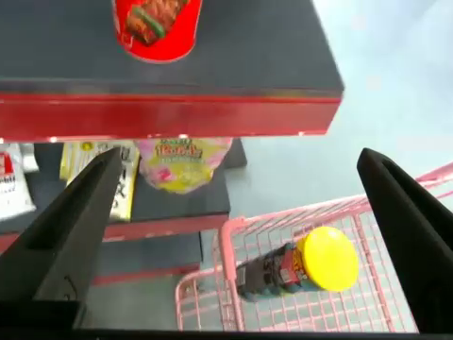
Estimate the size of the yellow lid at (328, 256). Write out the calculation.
Real span ≈ 6.8 cm
Edges: (319, 227), (340, 290)
Apparent span = √((340 − 319)² + (290 − 227)²) = 66 px
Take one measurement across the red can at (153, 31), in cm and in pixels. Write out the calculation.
Real span ≈ 5.7 cm
Edges: (116, 31), (195, 31)
Apparent span = 195 − 116 = 79 px
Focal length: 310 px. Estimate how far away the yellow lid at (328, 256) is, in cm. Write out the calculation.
Depth = focal length × real span / apparent span = 310 × 6.8 / 66 = 31.9 cm
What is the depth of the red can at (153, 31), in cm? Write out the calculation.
Depth = focal length × real span / apparent span = 310 × 5.7 / 79 = 22.4 cm
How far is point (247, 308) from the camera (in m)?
1.054
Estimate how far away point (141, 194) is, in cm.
62.3
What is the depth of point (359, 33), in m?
1.856
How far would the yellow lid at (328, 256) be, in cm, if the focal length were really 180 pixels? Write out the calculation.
Depth = focal length × real span / apparent span = 180 × 6.8 / 66 = 18.5 cm
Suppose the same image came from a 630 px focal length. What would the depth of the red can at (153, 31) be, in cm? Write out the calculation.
Depth = focal length × real span / apparent span = 630 × 5.7 / 79 = 45.5 cm
